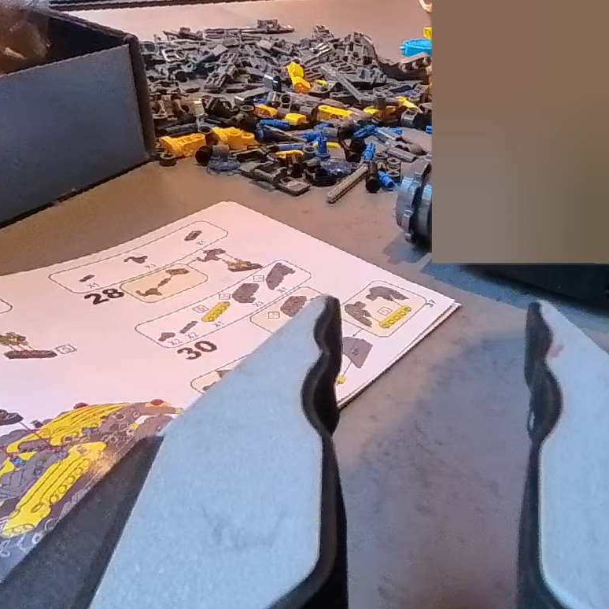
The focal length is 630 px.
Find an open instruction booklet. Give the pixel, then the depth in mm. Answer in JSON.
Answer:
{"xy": [8, 427], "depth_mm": 179}

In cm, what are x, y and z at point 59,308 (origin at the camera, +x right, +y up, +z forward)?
(-7.5, -0.3, 22.9)

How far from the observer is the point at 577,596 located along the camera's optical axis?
0.06m

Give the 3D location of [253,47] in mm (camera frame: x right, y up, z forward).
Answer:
(-25, 172, 471)

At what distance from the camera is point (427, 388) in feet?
0.68

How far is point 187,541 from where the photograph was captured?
0.08 m

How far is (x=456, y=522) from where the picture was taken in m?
0.16

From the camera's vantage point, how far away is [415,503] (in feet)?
0.56

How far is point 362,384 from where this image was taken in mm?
205

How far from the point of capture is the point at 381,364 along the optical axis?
0.700 ft

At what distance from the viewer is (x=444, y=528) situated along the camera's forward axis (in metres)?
0.16
